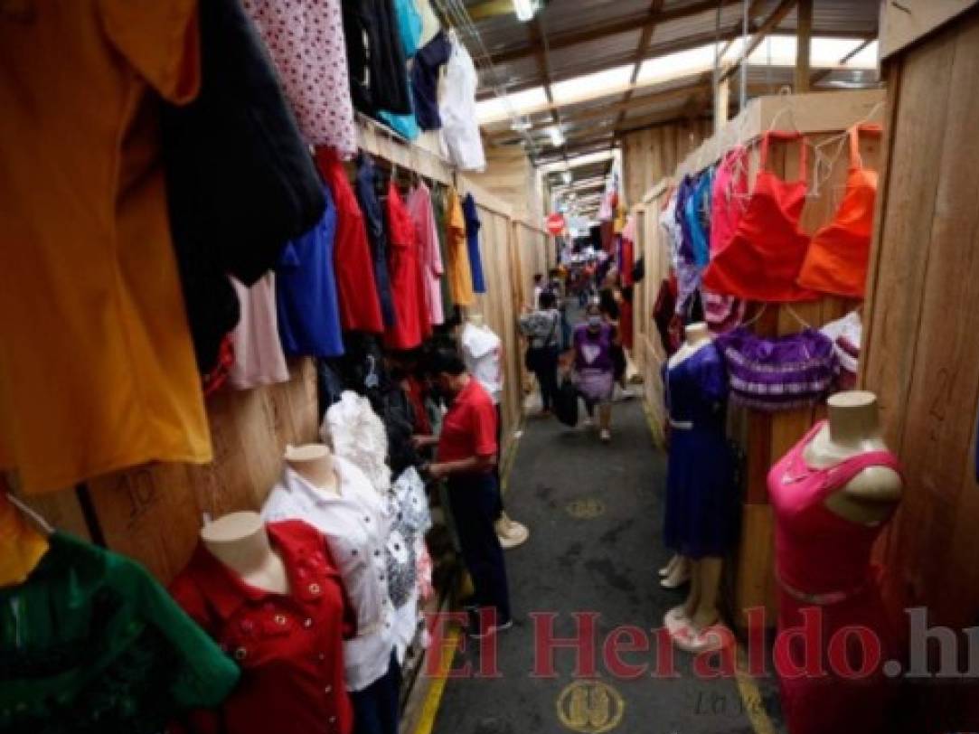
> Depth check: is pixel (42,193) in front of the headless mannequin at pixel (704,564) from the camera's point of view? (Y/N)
Y.
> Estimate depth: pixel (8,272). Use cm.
Approximately 124.8 cm.
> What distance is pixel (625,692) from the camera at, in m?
Approximately 3.154 m.
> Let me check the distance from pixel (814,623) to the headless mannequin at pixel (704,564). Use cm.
Approximately 135.9 cm.
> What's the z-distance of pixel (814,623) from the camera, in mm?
Approximately 2051 mm.
